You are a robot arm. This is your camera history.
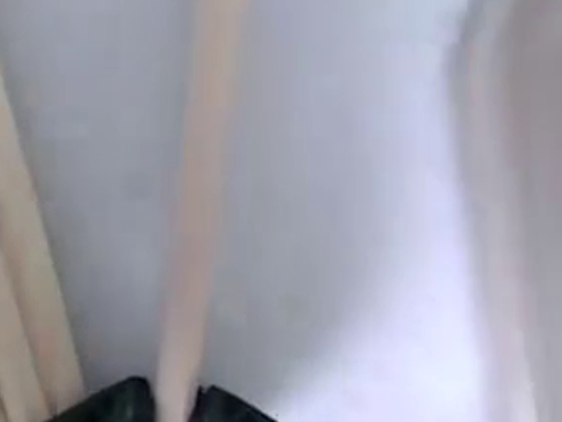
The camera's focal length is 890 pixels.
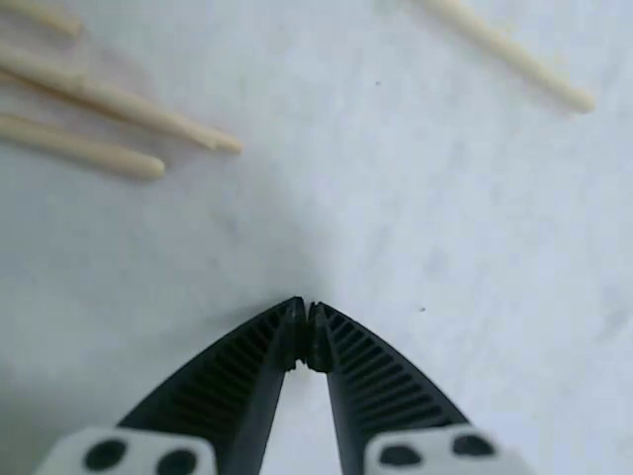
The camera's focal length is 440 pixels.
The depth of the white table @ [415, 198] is 146 mm.
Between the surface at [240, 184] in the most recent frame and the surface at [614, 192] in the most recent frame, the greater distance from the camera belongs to the surface at [614, 192] in the most recent frame.
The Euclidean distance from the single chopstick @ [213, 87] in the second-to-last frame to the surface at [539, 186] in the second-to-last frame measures 47 mm.
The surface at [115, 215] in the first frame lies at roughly 119 mm from the camera.
